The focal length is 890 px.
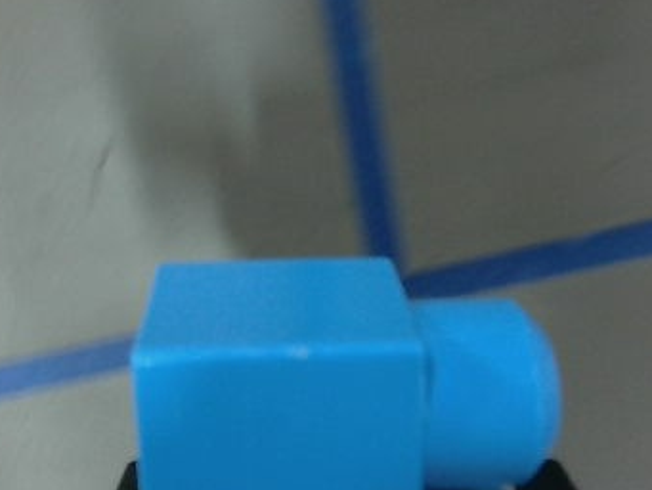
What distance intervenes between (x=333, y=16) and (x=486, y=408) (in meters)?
0.136

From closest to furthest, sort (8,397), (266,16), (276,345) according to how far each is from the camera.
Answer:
1. (276,345)
2. (266,16)
3. (8,397)

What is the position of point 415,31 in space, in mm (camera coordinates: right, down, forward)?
(24, -58, 237)

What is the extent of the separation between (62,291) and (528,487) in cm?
15.6

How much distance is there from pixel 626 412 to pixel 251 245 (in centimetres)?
12.2

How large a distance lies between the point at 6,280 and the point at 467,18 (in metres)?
0.149

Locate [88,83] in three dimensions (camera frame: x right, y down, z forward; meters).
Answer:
(-0.065, -0.044, 0.238)

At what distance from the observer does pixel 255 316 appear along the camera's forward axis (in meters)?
0.126

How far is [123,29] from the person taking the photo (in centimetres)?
23.4

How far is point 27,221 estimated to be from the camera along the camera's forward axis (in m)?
0.249

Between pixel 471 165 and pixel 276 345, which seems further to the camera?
pixel 471 165

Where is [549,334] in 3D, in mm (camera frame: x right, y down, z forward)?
(65, 26, 264)

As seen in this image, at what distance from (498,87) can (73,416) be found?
156 millimetres

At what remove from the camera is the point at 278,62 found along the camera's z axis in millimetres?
238

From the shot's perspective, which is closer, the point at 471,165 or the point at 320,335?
the point at 320,335

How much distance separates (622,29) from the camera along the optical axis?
23.9 cm

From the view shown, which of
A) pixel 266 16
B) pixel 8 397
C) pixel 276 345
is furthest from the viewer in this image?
pixel 8 397

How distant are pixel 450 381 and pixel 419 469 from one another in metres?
0.014

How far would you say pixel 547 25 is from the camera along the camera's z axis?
9.37 inches

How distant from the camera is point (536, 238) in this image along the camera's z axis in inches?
10.05

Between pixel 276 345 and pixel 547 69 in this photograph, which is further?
pixel 547 69

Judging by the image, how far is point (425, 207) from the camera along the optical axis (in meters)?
0.252

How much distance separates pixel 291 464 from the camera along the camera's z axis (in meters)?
0.123
